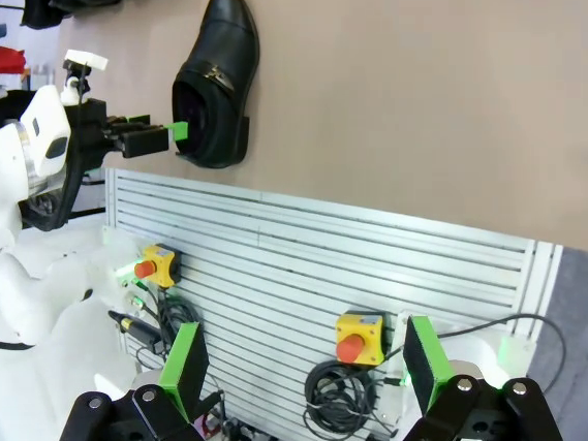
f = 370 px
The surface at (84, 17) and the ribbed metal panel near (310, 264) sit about 0.777 meters from each other.
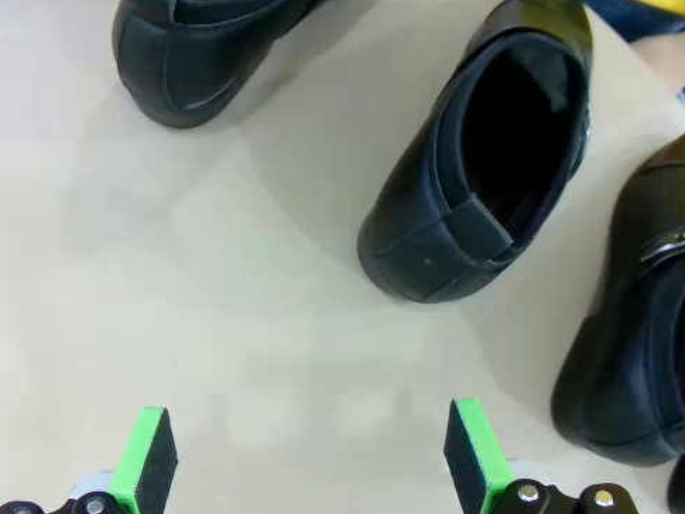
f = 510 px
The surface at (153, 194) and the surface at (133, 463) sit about 0.179 meters from each other.
